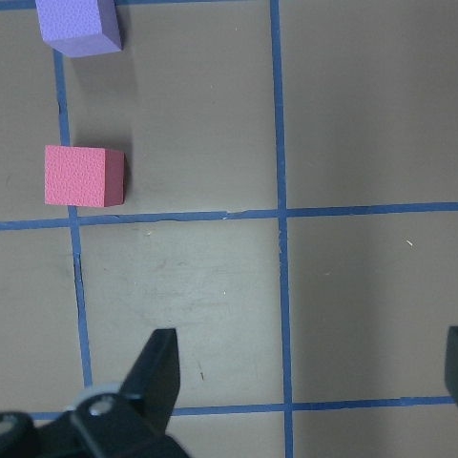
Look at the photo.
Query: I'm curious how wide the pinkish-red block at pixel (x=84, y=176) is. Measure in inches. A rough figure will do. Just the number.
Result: 3
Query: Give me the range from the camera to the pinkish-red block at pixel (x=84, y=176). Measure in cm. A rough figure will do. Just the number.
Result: 45
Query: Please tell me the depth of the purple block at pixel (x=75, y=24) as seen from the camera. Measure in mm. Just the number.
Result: 425
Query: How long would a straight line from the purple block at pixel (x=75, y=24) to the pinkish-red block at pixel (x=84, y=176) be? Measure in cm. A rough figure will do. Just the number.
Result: 15
